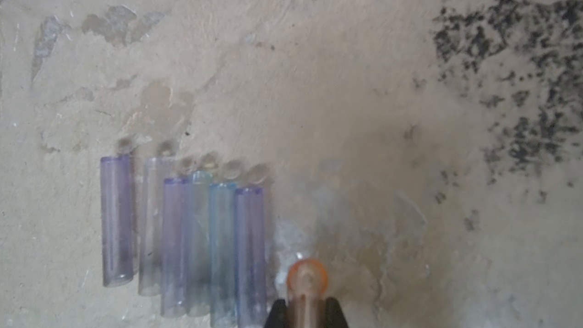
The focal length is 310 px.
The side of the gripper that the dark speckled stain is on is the right.
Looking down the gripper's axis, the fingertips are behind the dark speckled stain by 3 centimeters.
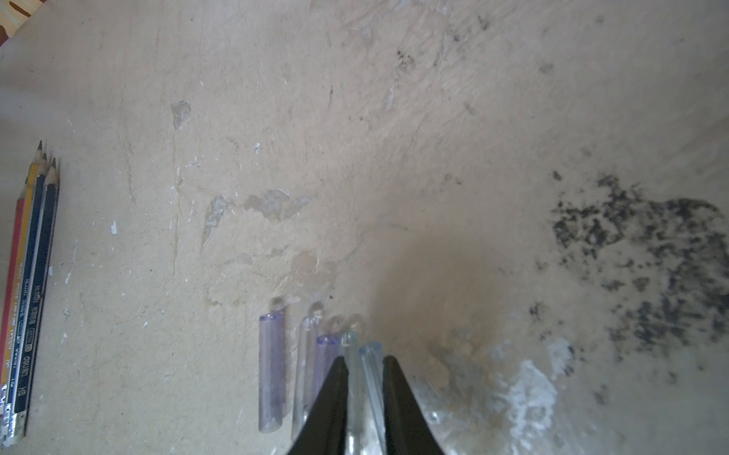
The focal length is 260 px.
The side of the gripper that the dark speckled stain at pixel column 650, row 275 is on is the right.
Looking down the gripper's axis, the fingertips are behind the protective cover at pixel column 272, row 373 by 2 centimeters.
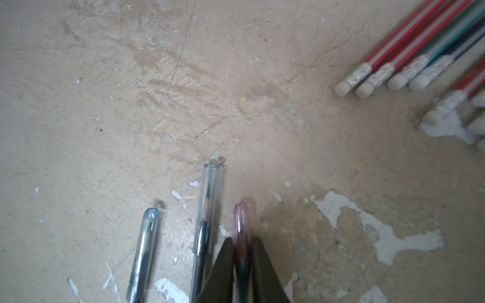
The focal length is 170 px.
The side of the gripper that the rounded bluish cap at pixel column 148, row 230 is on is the left.
